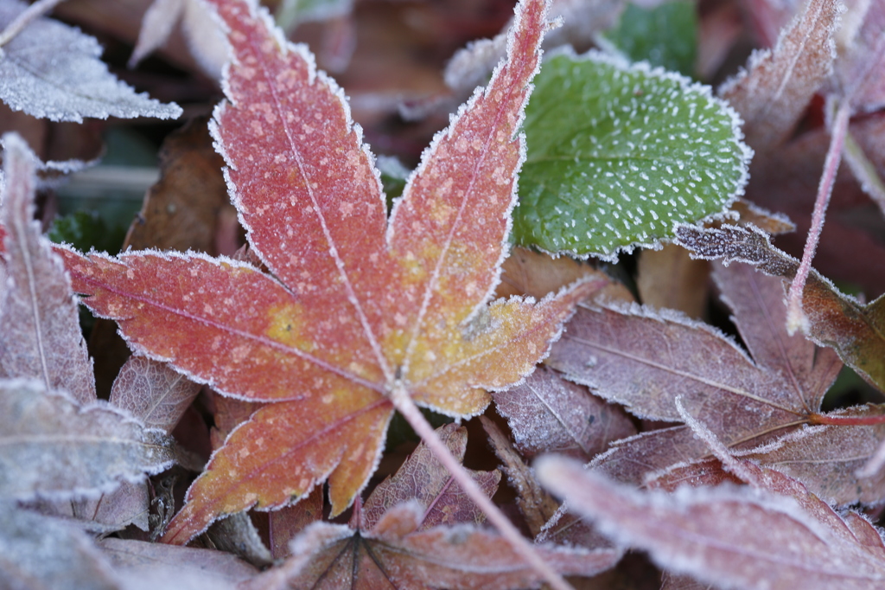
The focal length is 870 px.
[INFO] length estimate for the leaf stem @ (818, 214) (centimetres): 2.3
